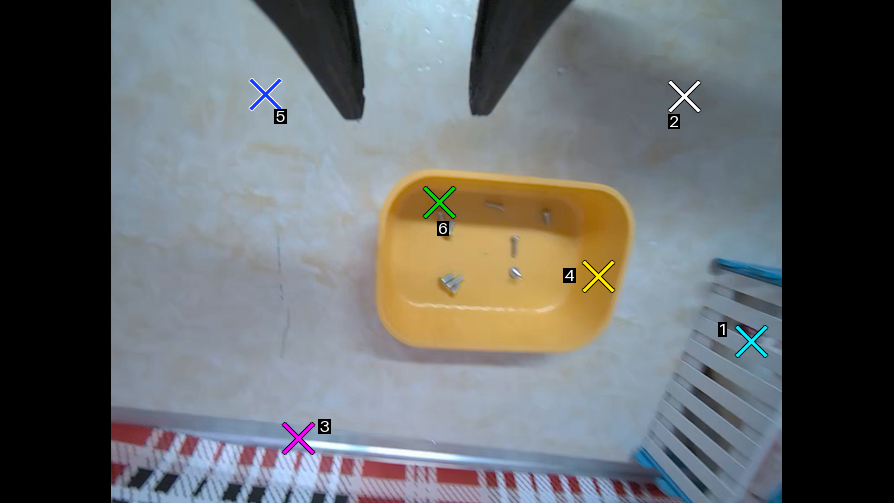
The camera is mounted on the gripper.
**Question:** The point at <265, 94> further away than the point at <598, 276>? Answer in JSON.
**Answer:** {"result": false}

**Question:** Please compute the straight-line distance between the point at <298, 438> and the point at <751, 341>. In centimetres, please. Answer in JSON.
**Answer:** {"result_cm": 59}

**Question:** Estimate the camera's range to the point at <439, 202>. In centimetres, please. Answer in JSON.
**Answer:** {"result_cm": 32}

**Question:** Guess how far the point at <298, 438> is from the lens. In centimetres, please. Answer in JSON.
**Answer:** {"result_cm": 39}

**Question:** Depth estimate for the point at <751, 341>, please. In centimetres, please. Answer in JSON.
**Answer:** {"result_cm": 35}

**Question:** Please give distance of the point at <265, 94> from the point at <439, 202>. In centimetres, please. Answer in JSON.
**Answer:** {"result_cm": 20}

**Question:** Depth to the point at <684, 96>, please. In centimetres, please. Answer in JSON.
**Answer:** {"result_cm": 33}

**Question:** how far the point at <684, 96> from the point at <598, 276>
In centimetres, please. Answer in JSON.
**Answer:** {"result_cm": 21}

